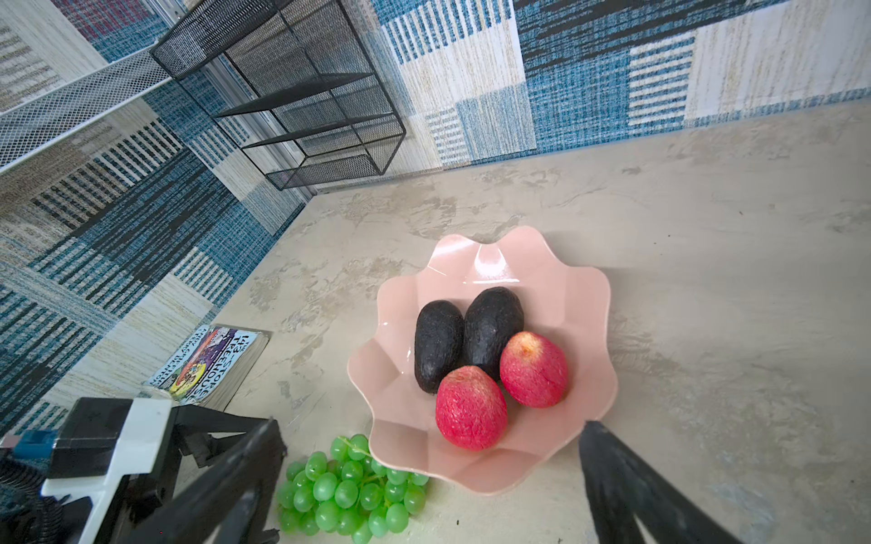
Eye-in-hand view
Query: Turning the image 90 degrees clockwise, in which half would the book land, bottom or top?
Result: Top.
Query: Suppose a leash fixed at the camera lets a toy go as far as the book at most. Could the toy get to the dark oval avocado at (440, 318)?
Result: Yes.
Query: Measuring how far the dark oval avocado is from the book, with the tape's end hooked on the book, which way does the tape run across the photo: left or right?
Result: Right.
